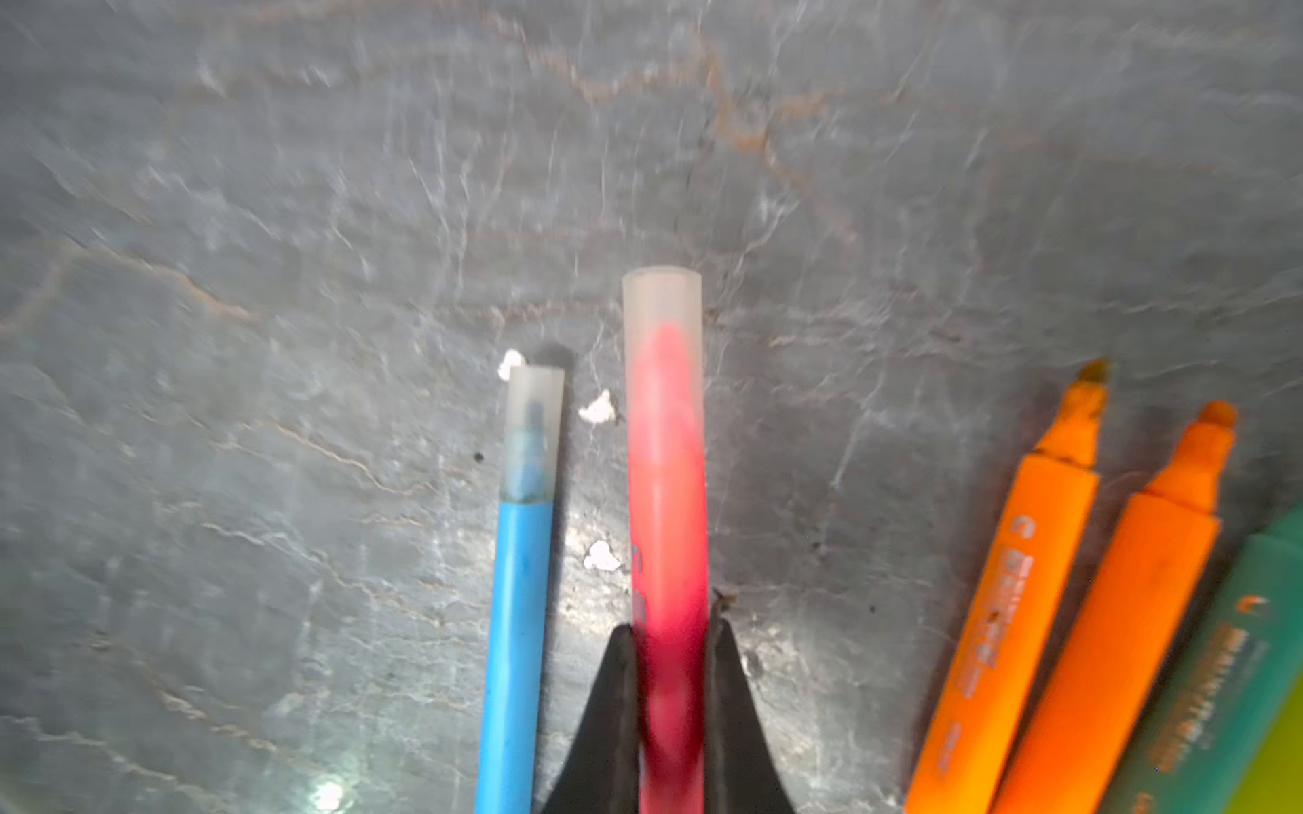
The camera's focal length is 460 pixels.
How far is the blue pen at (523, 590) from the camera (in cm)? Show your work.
Physical span ≈ 1.4 cm
Edges: (493, 588), (546, 592)
Apparent span = √((546 - 493)² + (592 - 588)²) = 53 px
Depth = focal length · physical span / apparent span = 460 · 1.4 / 53 = 12.2 cm
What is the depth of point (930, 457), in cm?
12.5
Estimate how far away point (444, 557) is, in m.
0.141
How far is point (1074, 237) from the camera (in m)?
0.122
